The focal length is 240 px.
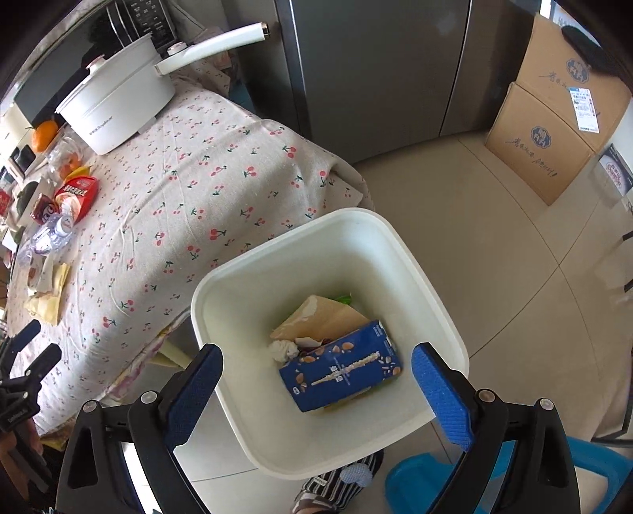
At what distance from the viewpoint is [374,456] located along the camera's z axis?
13.62 inches

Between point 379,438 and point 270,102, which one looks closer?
point 379,438

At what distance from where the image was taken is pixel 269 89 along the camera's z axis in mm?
485

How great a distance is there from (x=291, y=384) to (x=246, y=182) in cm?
30.4

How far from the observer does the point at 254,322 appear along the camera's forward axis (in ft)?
1.14

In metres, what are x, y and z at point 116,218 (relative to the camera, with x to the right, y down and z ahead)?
(-0.262, -0.078, 0.228)

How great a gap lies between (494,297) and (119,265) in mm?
680

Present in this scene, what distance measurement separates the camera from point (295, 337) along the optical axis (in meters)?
0.39

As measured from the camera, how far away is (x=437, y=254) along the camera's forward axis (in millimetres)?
506

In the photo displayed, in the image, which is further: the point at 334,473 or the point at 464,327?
the point at 464,327

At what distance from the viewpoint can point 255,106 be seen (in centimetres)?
63.0

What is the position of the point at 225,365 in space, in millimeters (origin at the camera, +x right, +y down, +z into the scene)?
(-94, 89, 224)

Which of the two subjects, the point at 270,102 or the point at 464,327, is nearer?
the point at 464,327

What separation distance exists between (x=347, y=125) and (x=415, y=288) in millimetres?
388

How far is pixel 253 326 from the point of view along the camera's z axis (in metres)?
0.35

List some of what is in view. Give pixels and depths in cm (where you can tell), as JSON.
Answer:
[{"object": "blue stool", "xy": [417, 482]}, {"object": "crumpled tissue", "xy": [283, 349], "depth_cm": 37.8}, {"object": "blue carton", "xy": [339, 368], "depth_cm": 35.8}, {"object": "white trash bin", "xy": [367, 222], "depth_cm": 25.0}]

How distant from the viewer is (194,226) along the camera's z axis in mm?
200

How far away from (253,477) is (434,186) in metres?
0.83
